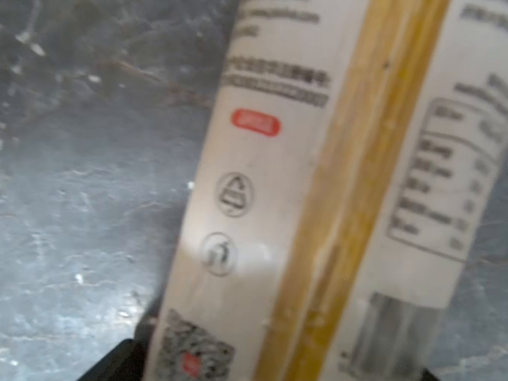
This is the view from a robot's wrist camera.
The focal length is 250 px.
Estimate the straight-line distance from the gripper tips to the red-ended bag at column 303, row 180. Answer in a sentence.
Measured from the fingertips, the red-ended bag at column 303, row 180 is 6.8 cm away.
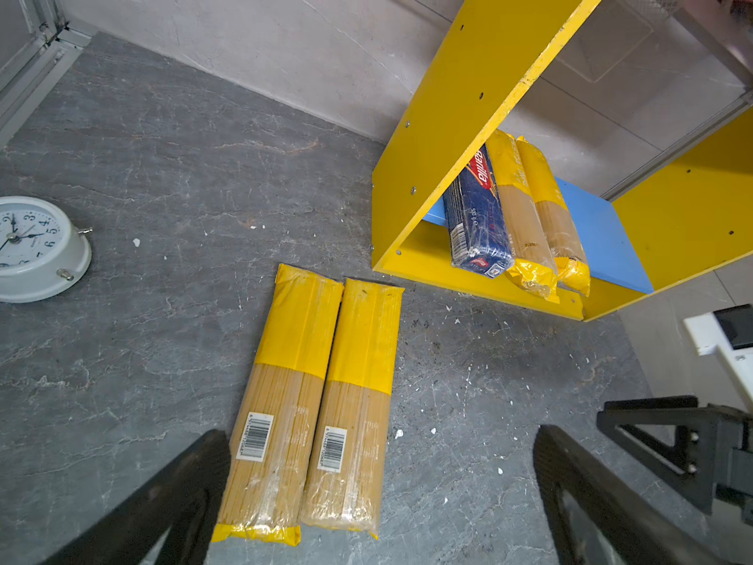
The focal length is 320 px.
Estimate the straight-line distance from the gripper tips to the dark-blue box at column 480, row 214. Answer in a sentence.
Measured from the fingertips, the dark-blue box at column 480, row 214 is 31.0 cm away.
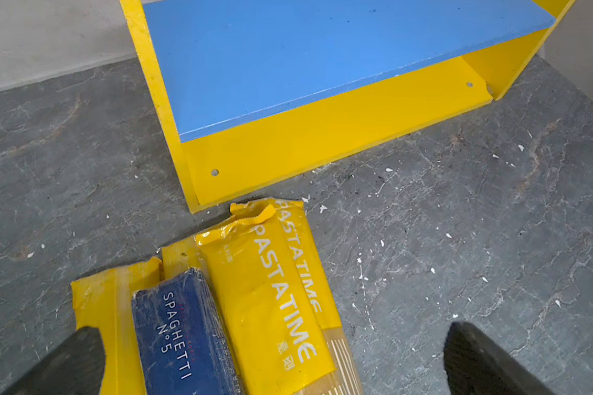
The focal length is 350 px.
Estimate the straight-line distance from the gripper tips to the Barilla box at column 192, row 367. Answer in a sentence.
Measured from the fingertips, the Barilla box at column 192, row 367 is 24.2 cm away.
